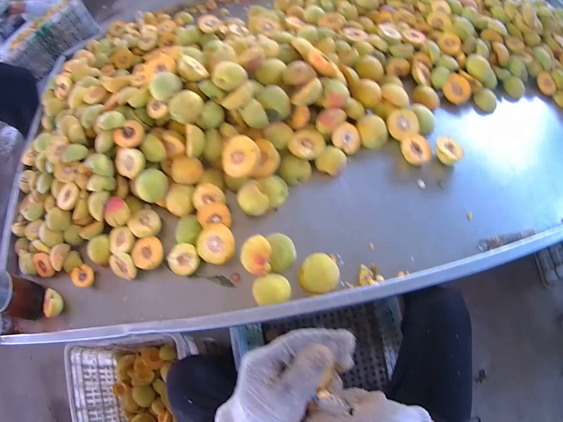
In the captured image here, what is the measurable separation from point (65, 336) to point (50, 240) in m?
0.233

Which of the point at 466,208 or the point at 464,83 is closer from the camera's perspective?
the point at 466,208

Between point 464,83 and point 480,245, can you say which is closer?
point 480,245

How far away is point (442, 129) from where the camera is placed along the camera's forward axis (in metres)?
0.607

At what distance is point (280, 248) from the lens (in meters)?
0.519

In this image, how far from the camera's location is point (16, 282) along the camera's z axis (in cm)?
54.3

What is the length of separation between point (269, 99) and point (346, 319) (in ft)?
1.992

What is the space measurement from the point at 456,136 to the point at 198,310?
625 mm

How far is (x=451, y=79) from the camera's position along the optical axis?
620 millimetres

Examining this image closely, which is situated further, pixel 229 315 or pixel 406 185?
pixel 406 185

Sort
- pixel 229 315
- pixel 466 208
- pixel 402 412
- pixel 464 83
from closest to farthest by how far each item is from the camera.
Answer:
pixel 402 412 < pixel 229 315 < pixel 466 208 < pixel 464 83

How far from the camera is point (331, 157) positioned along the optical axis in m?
0.590

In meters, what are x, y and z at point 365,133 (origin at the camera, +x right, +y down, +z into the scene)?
(0.168, -0.154, 0.603)

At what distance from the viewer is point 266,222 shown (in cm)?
58.8

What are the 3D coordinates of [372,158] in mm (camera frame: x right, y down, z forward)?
(179, -103, 607)

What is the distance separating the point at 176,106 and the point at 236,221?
0.252 m

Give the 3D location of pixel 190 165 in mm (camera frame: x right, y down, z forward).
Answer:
(-174, -89, 596)

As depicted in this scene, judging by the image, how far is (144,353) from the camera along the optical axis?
74.6 centimetres

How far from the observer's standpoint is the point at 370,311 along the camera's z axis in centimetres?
84.2

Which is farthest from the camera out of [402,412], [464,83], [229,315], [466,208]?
[464,83]

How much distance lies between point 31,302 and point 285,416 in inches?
26.44

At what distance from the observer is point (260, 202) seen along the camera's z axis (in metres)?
0.559

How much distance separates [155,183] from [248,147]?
0.195 metres
